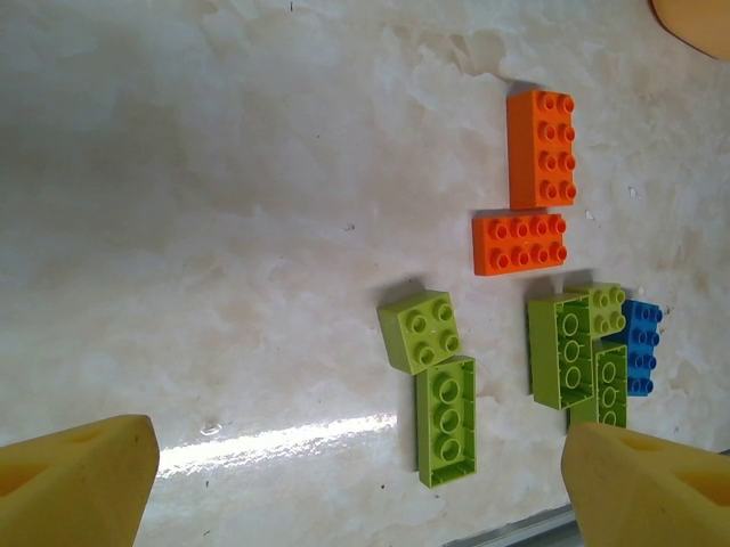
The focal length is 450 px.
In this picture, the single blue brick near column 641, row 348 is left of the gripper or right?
right
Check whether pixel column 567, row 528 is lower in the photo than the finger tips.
Yes
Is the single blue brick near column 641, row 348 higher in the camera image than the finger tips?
Yes
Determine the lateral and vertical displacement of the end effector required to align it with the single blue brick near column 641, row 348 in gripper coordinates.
Right by 18.8 centimeters / down by 10.2 centimeters
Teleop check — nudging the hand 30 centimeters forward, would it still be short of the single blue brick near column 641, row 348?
No
